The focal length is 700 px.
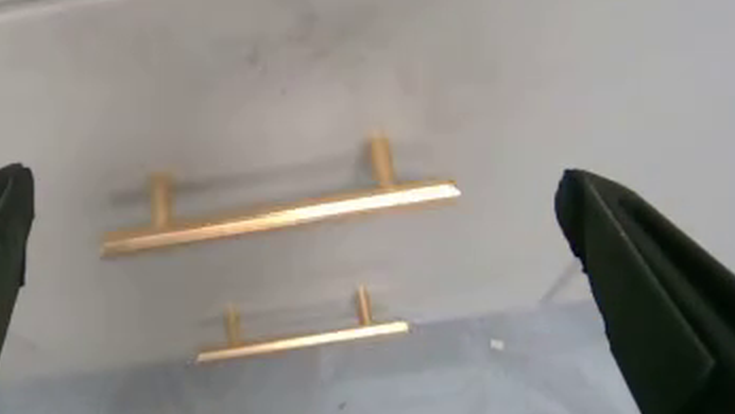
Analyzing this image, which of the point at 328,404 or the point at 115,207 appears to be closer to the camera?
the point at 115,207

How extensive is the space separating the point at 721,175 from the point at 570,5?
0.21m

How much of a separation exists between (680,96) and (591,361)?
0.47m

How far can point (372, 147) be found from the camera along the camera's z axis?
0.28 metres

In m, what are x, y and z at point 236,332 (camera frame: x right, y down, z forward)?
(-0.095, 0.091, 0.498)

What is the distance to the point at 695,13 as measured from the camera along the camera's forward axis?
9.78 inches

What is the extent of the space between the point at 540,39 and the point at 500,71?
0.060 feet

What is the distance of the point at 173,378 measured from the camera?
709 millimetres

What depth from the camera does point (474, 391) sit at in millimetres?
707

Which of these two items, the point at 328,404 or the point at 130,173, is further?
the point at 328,404

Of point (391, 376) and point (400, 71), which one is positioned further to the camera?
point (391, 376)

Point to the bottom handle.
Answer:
[304, 342]

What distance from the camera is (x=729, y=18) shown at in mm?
255

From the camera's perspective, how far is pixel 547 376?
712 mm

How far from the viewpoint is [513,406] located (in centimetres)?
70.3

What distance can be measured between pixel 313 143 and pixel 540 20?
0.09 metres

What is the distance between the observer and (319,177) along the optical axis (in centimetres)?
29.6

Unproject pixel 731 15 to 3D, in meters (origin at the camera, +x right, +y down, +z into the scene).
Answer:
(0.120, -0.064, 0.255)
